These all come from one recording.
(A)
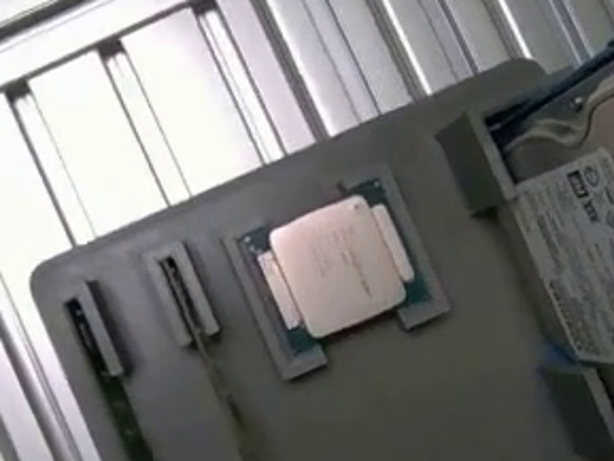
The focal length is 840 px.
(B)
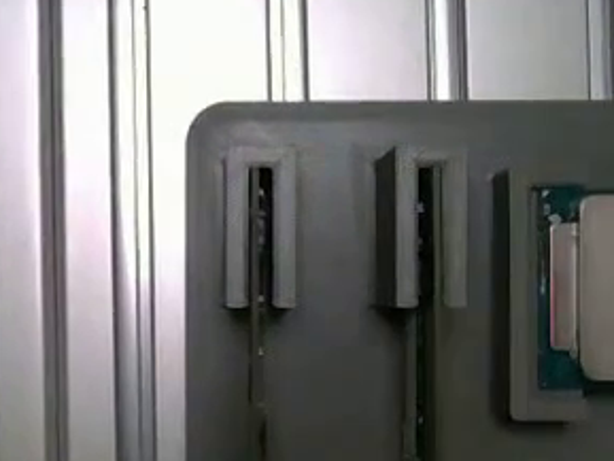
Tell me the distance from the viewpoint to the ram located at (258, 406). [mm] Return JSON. {"estimate_mm": 192}
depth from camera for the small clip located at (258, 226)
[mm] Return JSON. {"estimate_mm": 178}
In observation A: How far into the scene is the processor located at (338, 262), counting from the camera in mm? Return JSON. {"estimate_mm": 300}
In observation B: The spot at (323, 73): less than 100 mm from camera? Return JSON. {"estimate": false}
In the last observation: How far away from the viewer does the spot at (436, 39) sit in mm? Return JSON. {"estimate_mm": 220}
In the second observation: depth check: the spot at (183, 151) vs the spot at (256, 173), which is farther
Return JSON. {"estimate": "spot at (183, 151)"}
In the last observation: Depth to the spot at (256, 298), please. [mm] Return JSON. {"estimate_mm": 174}
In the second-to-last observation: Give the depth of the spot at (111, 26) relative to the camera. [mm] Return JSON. {"estimate_mm": 324}
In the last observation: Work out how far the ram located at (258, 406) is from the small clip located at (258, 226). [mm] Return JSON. {"estimate_mm": 44}
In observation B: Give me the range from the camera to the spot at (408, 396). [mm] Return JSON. {"estimate_mm": 201}
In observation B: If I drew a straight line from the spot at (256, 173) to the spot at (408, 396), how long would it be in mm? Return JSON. {"estimate_mm": 66}
